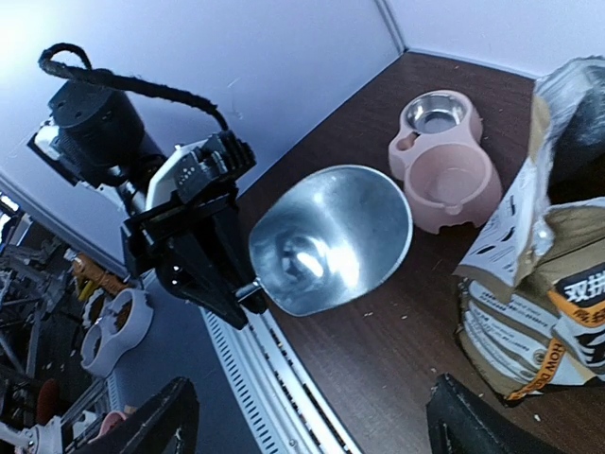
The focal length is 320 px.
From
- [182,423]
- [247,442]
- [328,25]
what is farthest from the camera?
[328,25]

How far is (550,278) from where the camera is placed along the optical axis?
119 millimetres

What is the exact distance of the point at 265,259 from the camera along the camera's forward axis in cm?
18.1

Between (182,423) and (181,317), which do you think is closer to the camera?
(182,423)

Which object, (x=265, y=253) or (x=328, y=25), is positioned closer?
(x=265, y=253)

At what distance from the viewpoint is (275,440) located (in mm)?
387

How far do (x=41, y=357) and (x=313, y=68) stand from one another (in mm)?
4323

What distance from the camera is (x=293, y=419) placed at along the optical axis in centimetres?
39.8

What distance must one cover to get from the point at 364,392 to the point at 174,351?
1.348 ft

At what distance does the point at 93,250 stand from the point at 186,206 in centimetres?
66.3

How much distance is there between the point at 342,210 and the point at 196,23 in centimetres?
65.1

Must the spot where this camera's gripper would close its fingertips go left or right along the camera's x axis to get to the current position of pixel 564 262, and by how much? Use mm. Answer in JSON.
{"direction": "right", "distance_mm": 116}

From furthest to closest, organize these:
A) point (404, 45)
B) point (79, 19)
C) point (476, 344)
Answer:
point (404, 45)
point (79, 19)
point (476, 344)

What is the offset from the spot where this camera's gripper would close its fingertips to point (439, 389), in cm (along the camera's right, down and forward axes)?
(4.2, 0.0, -0.2)

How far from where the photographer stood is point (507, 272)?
0.181 m

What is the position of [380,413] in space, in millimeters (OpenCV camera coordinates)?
(92, 238, 350)

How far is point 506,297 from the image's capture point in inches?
6.63

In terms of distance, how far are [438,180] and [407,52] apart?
51.7 centimetres

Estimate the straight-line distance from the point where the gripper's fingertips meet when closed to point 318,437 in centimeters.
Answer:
35.9

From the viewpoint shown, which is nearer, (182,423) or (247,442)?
(182,423)

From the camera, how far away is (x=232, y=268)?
0.225 metres

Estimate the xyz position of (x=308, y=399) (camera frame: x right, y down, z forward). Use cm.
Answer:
(0.2, 24.6, 40.6)

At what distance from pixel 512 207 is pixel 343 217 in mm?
171

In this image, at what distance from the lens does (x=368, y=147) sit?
0.645 meters

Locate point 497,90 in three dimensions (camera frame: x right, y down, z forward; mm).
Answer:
(395, -279, 545)

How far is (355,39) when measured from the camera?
774 mm

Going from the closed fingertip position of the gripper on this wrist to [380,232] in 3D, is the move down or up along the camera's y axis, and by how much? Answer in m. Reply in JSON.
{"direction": "up", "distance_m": 0.051}
